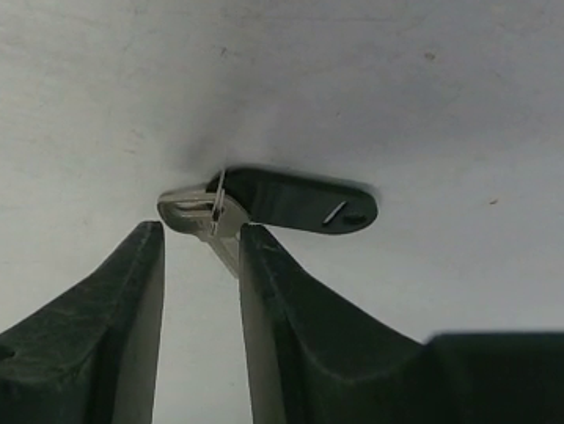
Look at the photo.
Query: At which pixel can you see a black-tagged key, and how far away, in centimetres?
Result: x=299, y=201, 16.9 cm
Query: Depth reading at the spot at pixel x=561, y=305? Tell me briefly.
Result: Somewhere near 24.7 cm.
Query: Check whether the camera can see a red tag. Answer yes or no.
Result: No.
